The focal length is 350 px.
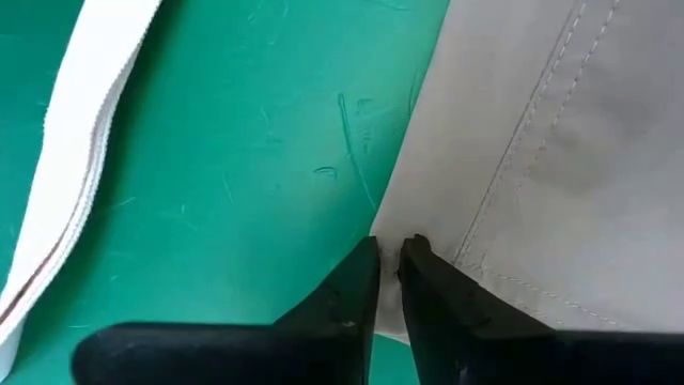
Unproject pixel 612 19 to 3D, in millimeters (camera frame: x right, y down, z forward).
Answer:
(68, -44, 86)

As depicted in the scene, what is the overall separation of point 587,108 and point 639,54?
17 mm

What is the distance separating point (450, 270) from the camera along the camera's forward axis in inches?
3.20

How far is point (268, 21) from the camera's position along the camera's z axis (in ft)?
0.315

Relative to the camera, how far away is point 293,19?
0.095 meters

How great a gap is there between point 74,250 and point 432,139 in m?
0.122

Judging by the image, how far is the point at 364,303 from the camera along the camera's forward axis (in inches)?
2.63

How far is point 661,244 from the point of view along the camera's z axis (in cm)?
9.3

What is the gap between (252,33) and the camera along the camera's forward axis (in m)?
0.097

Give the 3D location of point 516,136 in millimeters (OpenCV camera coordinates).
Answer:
(47, -16, 94)

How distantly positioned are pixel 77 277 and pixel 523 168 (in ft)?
0.483

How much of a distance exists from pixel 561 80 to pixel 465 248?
0.052 m

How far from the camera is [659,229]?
0.092 meters

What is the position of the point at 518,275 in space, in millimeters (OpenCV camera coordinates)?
(51, 23, 100)

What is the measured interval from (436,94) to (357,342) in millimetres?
69

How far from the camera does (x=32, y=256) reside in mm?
112

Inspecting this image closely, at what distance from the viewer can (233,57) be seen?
99mm

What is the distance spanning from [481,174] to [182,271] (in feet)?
0.318
